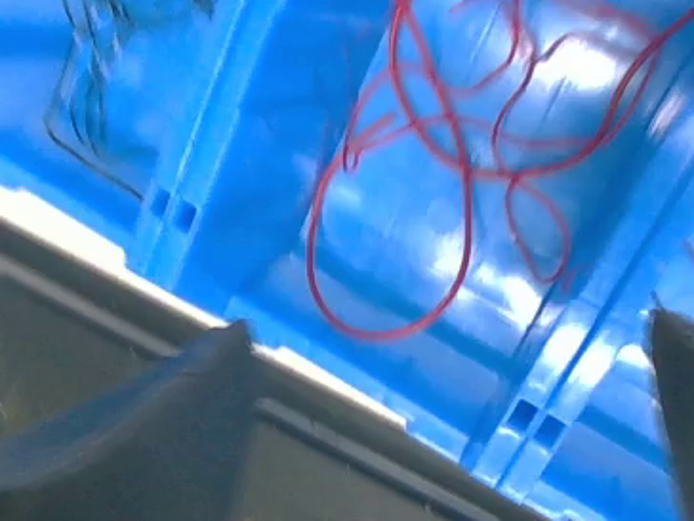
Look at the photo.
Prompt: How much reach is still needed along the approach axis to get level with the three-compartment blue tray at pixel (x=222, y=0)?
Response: Along the gripper's pointing direction, the three-compartment blue tray at pixel (x=222, y=0) lies ahead of the fingertips by 5.5 inches.

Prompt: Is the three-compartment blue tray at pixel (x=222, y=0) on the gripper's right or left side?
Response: Relative to the gripper, the three-compartment blue tray at pixel (x=222, y=0) is on the left.

